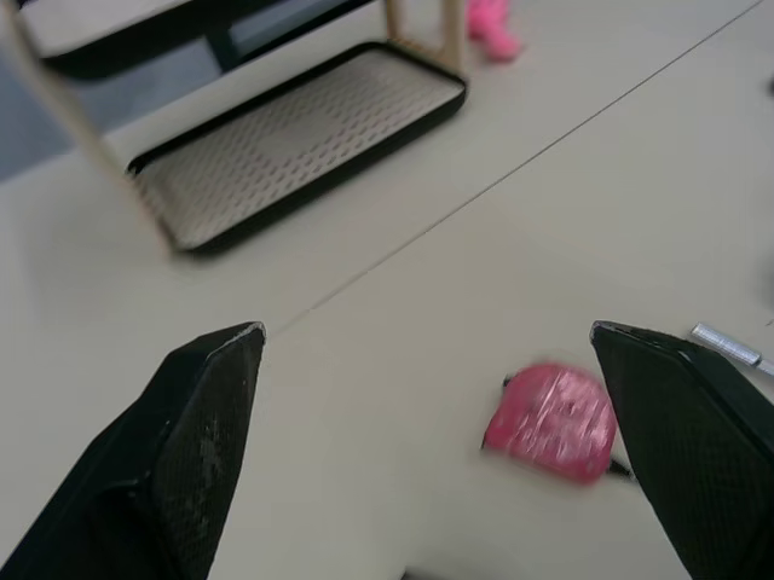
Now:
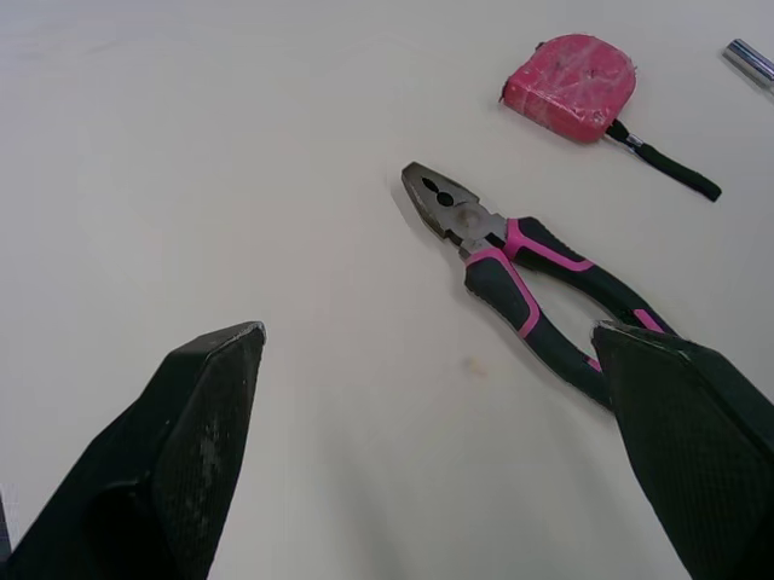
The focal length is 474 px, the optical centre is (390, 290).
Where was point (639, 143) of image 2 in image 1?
hidden
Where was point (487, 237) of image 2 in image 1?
out of view
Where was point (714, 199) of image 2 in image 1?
hidden
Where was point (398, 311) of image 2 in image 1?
out of view
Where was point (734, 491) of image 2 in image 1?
on the gripper
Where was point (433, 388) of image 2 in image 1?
out of view
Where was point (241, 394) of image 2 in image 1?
on the gripper
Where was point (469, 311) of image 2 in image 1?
out of view
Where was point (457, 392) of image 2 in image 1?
out of view
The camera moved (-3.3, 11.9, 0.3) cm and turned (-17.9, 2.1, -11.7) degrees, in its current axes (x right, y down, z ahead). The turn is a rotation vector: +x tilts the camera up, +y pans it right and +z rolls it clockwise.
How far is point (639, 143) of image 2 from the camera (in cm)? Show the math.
Same point in image 1: hidden, so can't triangulate
Depth ≈ 25.3 cm
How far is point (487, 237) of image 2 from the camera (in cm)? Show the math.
Same point in image 1: out of view, so can't triangulate
Depth ≈ 22.6 cm
